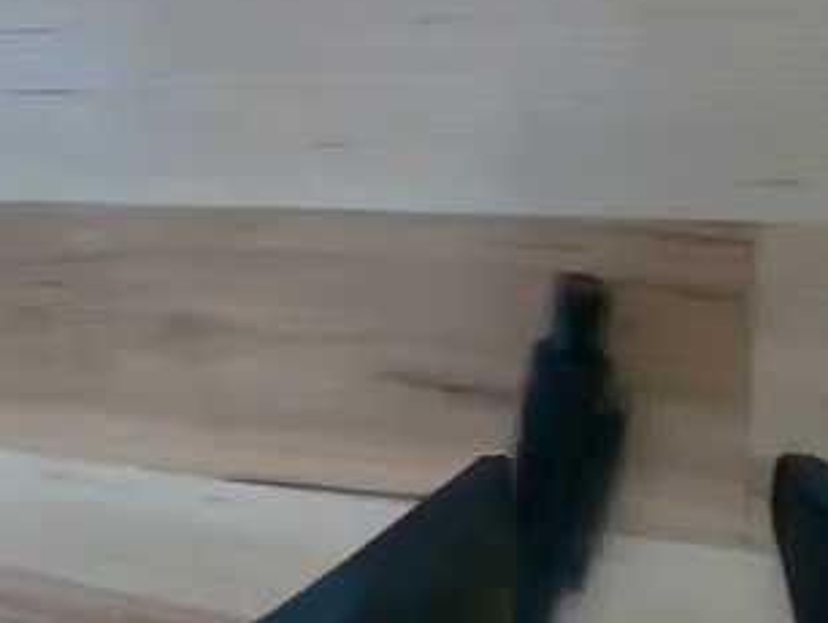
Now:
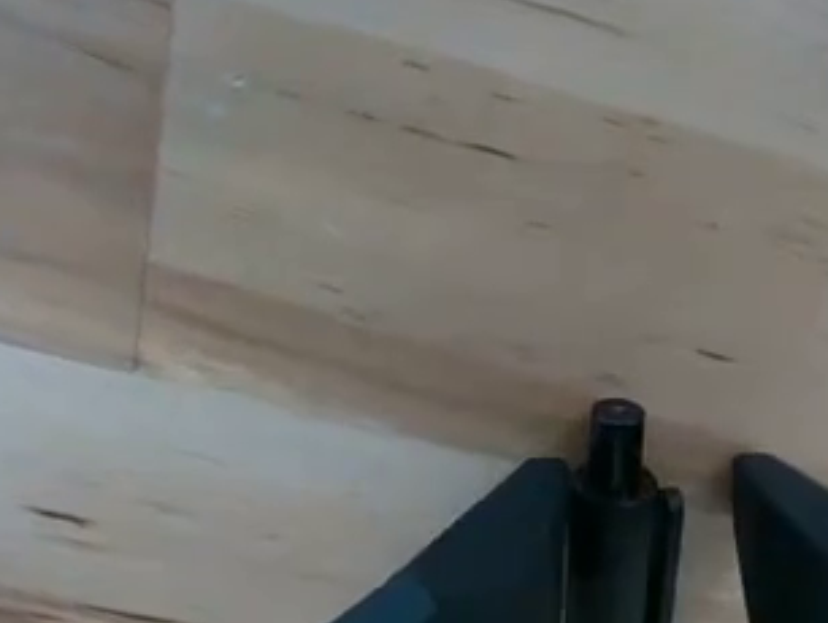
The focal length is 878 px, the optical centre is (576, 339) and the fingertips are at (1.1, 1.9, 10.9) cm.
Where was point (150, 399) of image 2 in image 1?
[759, 571]
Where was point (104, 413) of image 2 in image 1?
[723, 586]
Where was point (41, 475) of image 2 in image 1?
out of view
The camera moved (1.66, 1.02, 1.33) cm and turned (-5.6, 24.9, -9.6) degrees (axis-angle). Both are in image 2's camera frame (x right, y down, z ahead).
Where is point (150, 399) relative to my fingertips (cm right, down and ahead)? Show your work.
Same point in image 1: (759, 571)
Lens distortion: small
With the camera's turn undone = (759, 571) rotated by (5.6, -24.9, 9.6) degrees = (339, 477)
Disparity in x = 339 − 150 = 189 px
Pixels from centre = 339 − 576 = -237 px
Depth = (focal length × move right − pixels from centre × move ahead) / disparity = (878 × 1.66 − (-237) × 1.33) / 189 = (1457.48 − (-315.21)) / 189 = 1772.69 / 189 = 9.4 cm
Right of the camera = (x − centre x) × depth / focal length = (150 − 576) × 9.4 / 878 = -4.6 cm
Down from the camera = (y − centre y) × depth / focal length = (399 − 339) × 9.4 / 878 = 0.6 cm
Offset = (right, down, depth) − fingertips = (-4.6, 0.6, 9.4) − (1.1, 1.9, 10.9) = (-5.7, -1.3, -1.5) cm
Is that point where the fingertips would close? no
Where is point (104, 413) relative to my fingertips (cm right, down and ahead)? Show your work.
Same point in image 1: (723, 586)
Lens distortion: small
With the camera's turn undone = (723, 586) rotated by (5.6, -24.9, 9.6) degrees = (299, 490)
Disparity in x = 299 − 104 = 195 px
Pixels from centre = 299 − 576 = -277 px
Depth = (focal length × move right − pixels from centre × move ahead) / disparity = (878 × 1.66 − (-277) × 1.33) / 195 = (1457.48 − (-368.41)) / 195 = 1825.89 / 195 = 9.4 cm
Right of the camera = (x − centre x) × depth / focal length = (104 − 576) × 9.4 / 878 = -5.1 cm
Down from the camera = (y − centre y) × depth / focal length = (413 − 339) × 9.4 / 878 = 0.8 cm
Offset = (right, down, depth) − fingertips = (-5.1, 0.8, 9.4) − (1.1, 1.9, 10.9) = (-6.2, -1.1, -1.5) cm
Is that point where the fingertips would close? no
